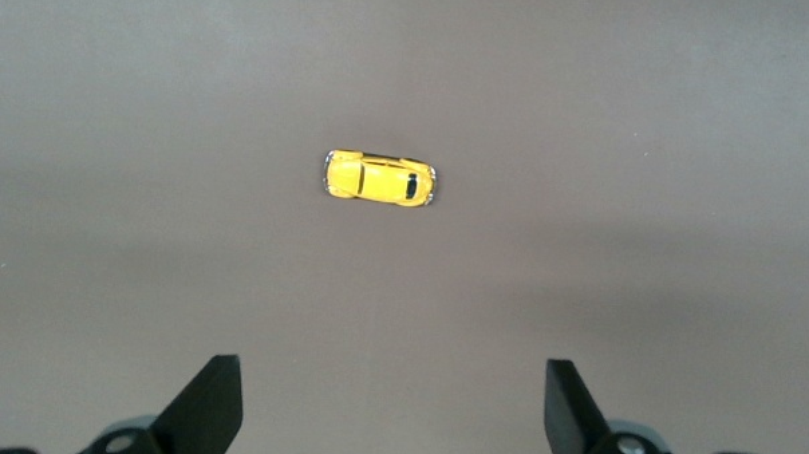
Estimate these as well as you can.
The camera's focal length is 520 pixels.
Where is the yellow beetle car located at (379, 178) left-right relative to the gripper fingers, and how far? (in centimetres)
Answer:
Left: 3.7 centimetres.
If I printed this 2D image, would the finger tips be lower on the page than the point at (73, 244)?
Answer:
Yes.
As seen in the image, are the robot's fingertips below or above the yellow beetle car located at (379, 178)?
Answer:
Below.
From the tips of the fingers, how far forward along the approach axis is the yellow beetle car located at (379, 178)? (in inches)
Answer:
Around 13.6 inches.
